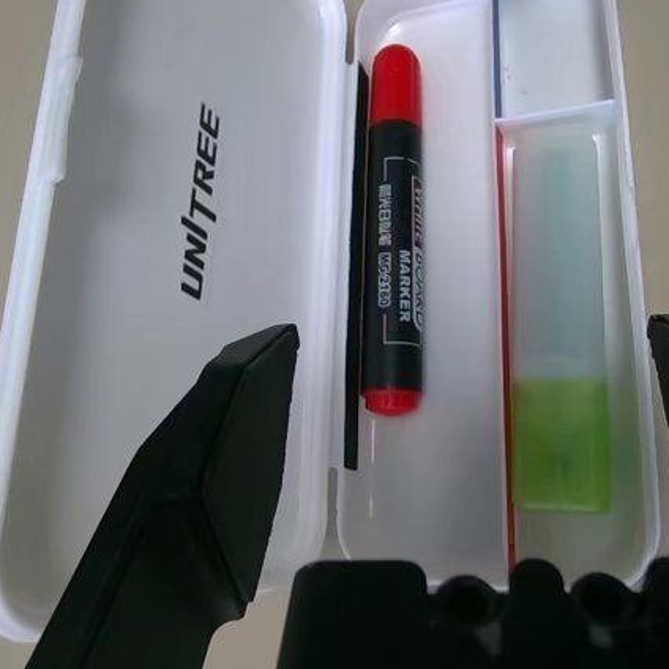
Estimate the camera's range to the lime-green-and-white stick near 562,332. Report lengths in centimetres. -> roughly 17.8 cm
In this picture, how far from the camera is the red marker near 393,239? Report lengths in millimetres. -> roughly 190 mm
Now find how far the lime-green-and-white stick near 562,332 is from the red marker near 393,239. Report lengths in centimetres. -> roughly 5.8 cm
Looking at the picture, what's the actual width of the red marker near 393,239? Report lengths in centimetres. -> roughly 1.8 cm
